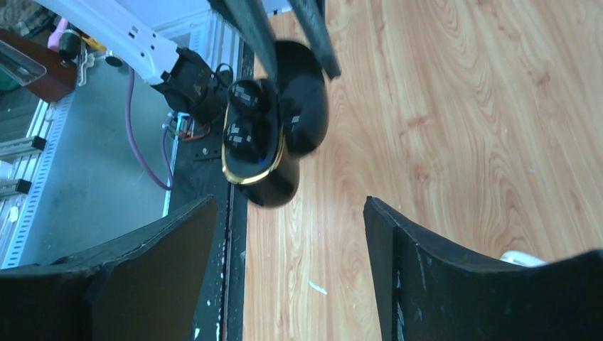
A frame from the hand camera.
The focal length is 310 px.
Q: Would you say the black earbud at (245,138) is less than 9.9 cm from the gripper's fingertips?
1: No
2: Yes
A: 2: Yes
